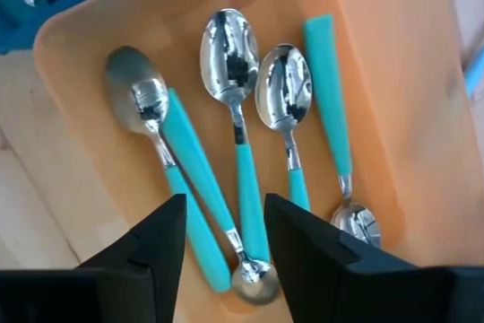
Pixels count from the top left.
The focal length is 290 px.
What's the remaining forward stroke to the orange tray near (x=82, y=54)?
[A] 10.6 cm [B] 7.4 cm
A
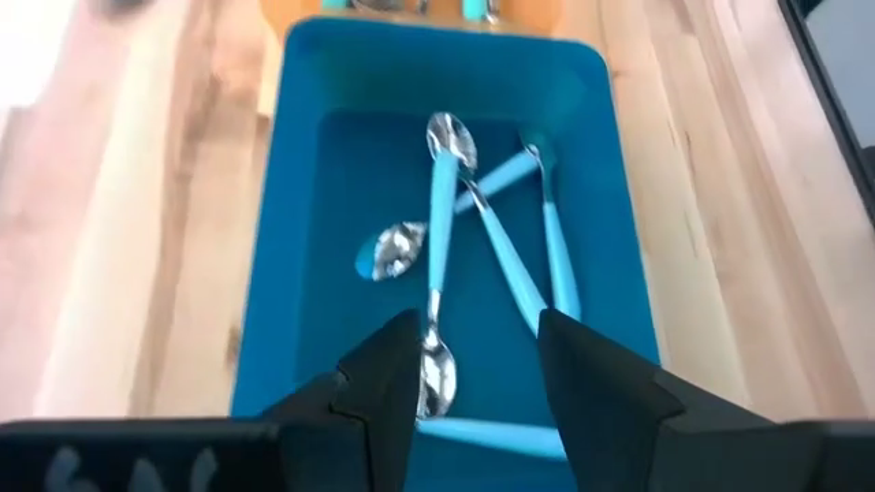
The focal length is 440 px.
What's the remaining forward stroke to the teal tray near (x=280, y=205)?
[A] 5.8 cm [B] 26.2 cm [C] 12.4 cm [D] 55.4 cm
C
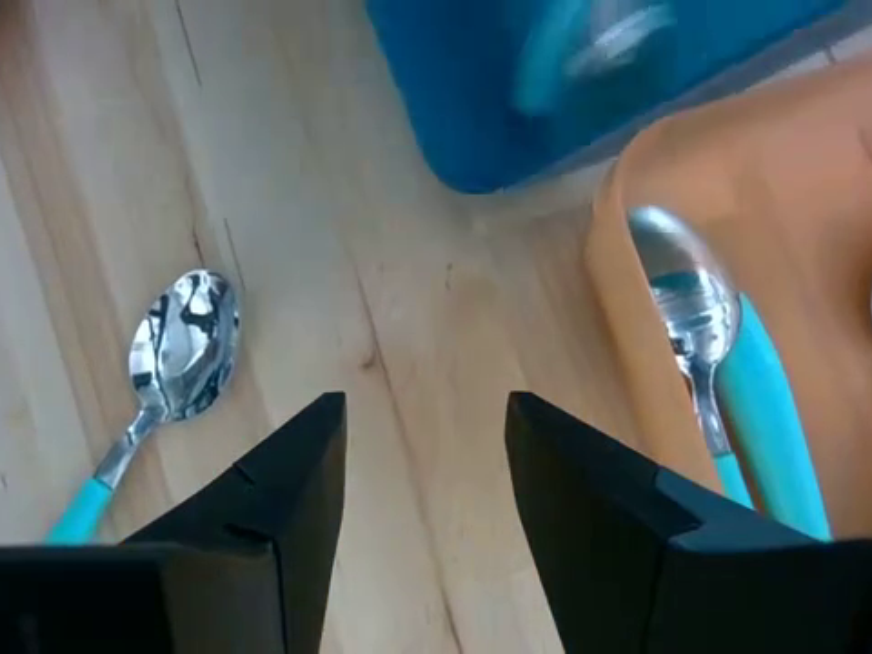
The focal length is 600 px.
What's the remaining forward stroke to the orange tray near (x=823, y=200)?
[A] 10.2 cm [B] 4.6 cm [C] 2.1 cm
A
